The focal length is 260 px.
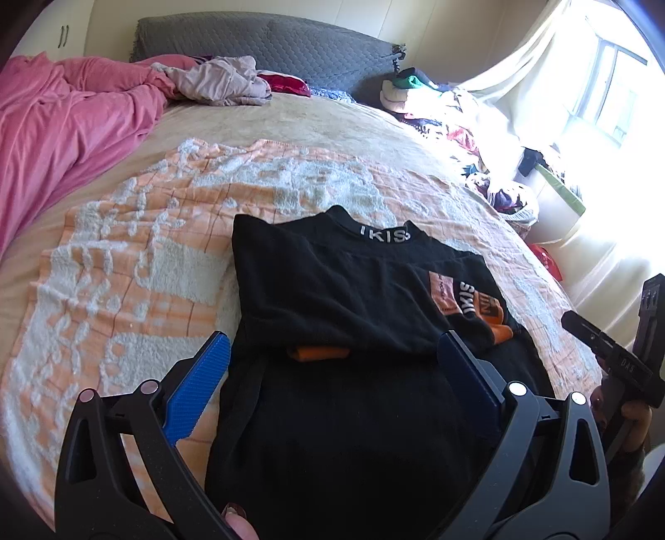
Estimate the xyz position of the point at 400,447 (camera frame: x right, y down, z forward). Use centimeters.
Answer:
(5.3, 14.1, 15.6)

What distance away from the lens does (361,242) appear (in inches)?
13.39

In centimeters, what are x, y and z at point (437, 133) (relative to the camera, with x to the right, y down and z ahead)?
(70.5, -87.6, 143.8)

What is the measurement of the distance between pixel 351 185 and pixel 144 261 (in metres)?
0.392

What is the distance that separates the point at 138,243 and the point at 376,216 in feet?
1.187

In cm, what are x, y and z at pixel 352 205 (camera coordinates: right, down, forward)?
(3.6, -10.1, 42.9)

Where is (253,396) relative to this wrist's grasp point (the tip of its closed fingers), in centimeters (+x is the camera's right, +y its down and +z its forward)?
(-5.5, 5.8, 2.8)

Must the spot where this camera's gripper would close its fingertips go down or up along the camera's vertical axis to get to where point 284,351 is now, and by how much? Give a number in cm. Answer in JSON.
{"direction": "down", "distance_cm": 3.6}

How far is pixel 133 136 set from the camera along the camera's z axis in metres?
0.417

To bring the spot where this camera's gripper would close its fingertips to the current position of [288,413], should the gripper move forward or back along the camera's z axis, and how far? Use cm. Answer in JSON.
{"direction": "forward", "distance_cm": 2.8}

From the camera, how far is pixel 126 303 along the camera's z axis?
0.629 ft

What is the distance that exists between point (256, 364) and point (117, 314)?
152 millimetres

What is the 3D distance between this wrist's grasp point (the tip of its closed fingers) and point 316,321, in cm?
8.1

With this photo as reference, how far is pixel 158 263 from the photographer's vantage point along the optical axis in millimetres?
234

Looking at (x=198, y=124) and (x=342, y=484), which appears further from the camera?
(x=198, y=124)

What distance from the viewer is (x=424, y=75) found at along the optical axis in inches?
54.34

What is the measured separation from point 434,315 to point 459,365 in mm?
195

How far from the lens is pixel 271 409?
15.6cm

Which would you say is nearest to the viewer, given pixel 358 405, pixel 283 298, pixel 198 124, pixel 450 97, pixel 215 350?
pixel 215 350

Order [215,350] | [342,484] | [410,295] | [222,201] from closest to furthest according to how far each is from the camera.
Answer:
[215,350], [342,484], [410,295], [222,201]

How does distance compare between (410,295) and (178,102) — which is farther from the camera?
(178,102)

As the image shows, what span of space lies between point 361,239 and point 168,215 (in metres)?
0.264

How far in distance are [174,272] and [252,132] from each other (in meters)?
0.537

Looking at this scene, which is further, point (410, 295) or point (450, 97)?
point (450, 97)

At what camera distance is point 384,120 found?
50.58 inches

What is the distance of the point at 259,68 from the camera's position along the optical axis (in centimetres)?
139.6

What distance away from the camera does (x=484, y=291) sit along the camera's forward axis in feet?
1.117
